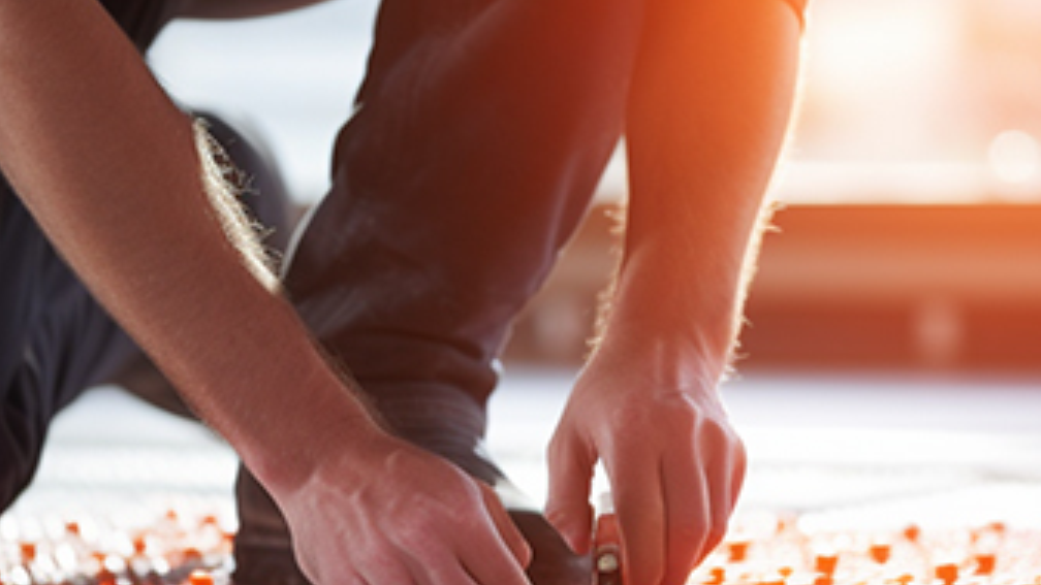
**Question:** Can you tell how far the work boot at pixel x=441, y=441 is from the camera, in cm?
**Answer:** ~145.5 centimetres

